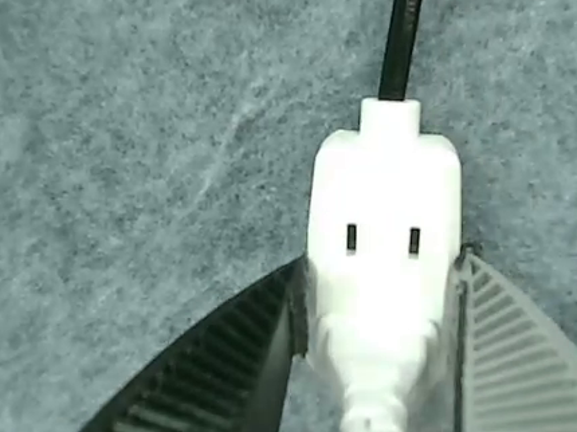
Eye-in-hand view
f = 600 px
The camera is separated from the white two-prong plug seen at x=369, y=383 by 4.1 in.
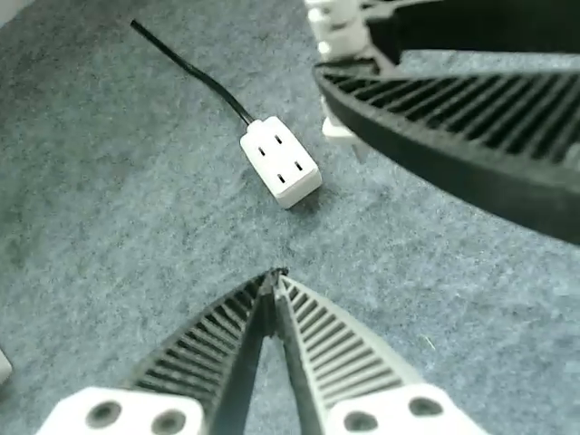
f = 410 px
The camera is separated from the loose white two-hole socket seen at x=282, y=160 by 9.2 in.
